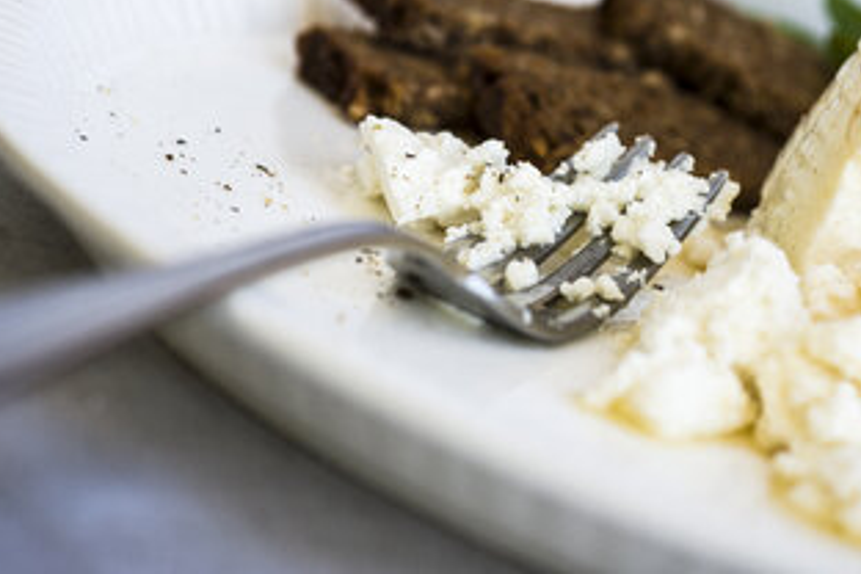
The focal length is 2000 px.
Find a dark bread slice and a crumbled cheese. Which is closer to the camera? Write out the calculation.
Dark bread slice: pixel (605, 97), depth ≈ 37.2 cm
Crumbled cheese: pixel (522, 194), depth ≈ 31.3 cm
Depths: 31.3 < 37.2
Closer: crumbled cheese
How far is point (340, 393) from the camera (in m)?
0.246
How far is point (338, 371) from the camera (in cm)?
24.5
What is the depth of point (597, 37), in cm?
40.9
